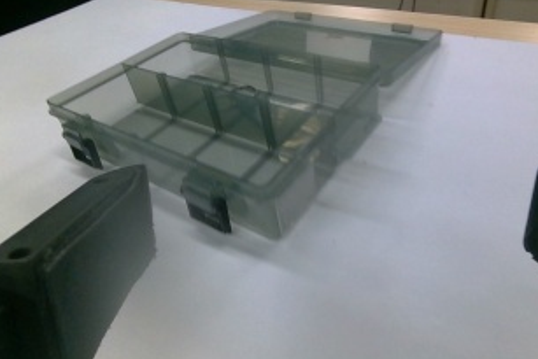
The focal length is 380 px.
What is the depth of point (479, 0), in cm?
135.9
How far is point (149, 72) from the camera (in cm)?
28.6
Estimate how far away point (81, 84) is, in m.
0.28
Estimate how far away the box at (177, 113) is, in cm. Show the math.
True size ≈ 22.4 cm
Endpoints: (48, 100), (368, 134)
Size in the image = √((368 − 48)² + (134 − 100)²) = 322 px
Distance from the camera = focal length × true size ÷ size in the image = 380 × 22.4 ÷ 322 = 26.4 cm
